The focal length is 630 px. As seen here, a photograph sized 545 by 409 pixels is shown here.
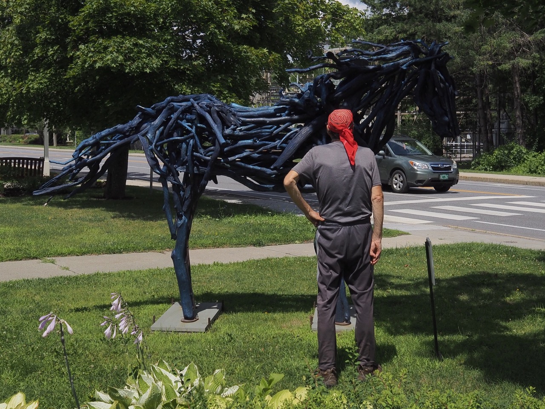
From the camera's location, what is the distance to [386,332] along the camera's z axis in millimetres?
5762

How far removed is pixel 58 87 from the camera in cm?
1457

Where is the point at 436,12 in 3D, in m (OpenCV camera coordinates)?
(7.91, -9.26, 30.33)

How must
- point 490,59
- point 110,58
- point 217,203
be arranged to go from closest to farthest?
point 110,58 → point 217,203 → point 490,59

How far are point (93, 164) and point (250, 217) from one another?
25.8 ft

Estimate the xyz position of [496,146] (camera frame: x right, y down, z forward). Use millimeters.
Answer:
(11355, -2922, 31875)

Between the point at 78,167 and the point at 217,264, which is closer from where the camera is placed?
the point at 78,167

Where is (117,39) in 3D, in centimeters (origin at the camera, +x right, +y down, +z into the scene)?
(-327, -349, 1330)

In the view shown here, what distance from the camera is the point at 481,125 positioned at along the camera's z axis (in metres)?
31.6

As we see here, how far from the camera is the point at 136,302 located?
6836 millimetres

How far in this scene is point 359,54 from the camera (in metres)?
5.64

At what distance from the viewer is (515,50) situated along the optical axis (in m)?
27.9

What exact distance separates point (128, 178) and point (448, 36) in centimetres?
1561

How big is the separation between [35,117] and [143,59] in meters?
4.30

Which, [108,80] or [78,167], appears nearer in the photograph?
[78,167]

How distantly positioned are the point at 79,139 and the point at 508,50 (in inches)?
1929

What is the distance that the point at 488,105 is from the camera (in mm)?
32344

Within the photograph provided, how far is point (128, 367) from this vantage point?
3621 mm

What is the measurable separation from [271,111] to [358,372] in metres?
2.45

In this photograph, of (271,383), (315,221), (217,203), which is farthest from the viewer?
(217,203)

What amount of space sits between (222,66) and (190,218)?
977 cm

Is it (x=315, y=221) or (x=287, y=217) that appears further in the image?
(x=287, y=217)

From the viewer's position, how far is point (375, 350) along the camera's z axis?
465cm
